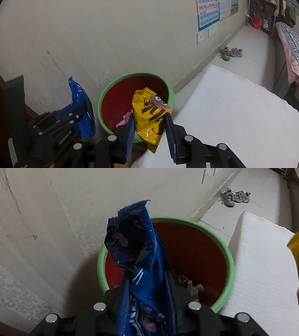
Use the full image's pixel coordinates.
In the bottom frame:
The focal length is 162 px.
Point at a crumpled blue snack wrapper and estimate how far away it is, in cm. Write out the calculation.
Location: (144, 280)
Edge pixels: (121, 286), (172, 279)
Span in the image = √((172 − 121)² + (286 − 279)²) = 51 px
Physical span ≈ 3.3 cm
Distance = focal length × physical span ÷ span in the image = 162 × 3.3 ÷ 51 = 10.5 cm
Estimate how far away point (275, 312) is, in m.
0.219
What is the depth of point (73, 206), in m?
0.305
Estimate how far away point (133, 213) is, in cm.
10.2
